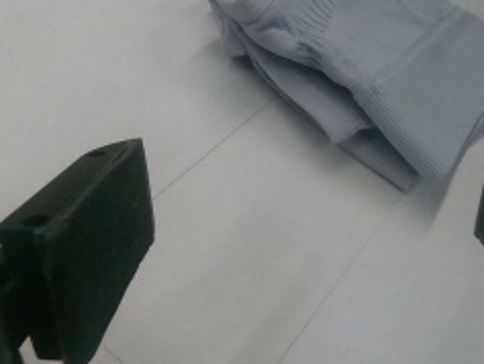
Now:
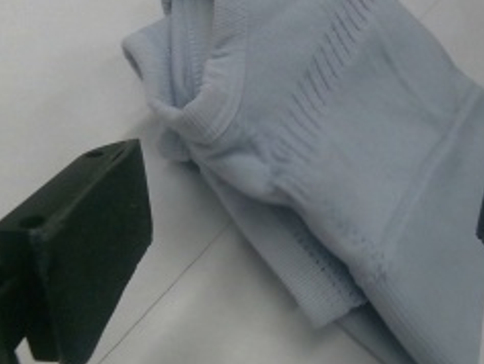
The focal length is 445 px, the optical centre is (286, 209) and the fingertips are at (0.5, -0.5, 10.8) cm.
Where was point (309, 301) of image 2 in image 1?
[326, 121]
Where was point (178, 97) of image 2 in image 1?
out of view
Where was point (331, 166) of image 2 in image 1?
[339, 36]
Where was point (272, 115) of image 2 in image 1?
[297, 7]
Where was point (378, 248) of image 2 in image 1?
[372, 77]
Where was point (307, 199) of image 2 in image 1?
[321, 47]
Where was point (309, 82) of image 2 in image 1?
out of view
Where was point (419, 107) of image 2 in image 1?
[408, 12]
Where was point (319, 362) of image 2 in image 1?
[341, 180]
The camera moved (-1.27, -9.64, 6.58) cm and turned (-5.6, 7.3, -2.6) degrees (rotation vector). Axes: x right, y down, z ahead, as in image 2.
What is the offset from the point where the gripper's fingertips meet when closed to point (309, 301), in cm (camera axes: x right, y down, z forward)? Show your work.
Same point in image 1: (326, 121)
Lens distortion: small
Without the rotation = (326, 121) rotated by (5.6, -7.3, 2.6) degrees = (274, 76)
Disparity in y = 76 - 301 = -225 px
Pixels from centre = 76 - 209 = -133 px
Depth = (focal length * move down - pixels from centre * move ahead) / disparity = (445 * (-9.64) - (-133) * 6.58) / (-225) = (-4289.8 - (-875.14)) / (-225) = -3414.66 / (-225) = 15.2 cm
Right of the camera = (x - centre x) * depth / focal length = (309 - 286) * 15.2 / 445 = 0.8 cm
Down from the camera = (y - centre y) * depth / focal length = (301 - 209) * 15.2 / 445 = 3.1 cm
Offset = (right, down, depth) - fingertips = (0.8, 3.1, 15.2) - (0.5, -0.5, 10.8) = (0.3, 3.6, 4.4) cm
Would closing now pinch that exact spot? no
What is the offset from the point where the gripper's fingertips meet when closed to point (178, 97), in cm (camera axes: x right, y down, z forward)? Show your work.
Same point in image 1: out of view, so can't triangulate
Depth ~ 14.9 cm
Right of the camera = (x - centre x) * depth / focal length = (178 - 286) * 14.9 / 445 = -3.6 cm
Down from the camera = (y - centre y) * depth / focal length = (97 - 209) * 14.9 / 445 = -3.8 cm
Offset = (right, down, depth) - fingertips = (-3.6, -3.8, 14.9) - (0.5, -0.5, 10.8) = (-4.1, -3.3, 4.1) cm
Would closing now pinch that exact spot? no
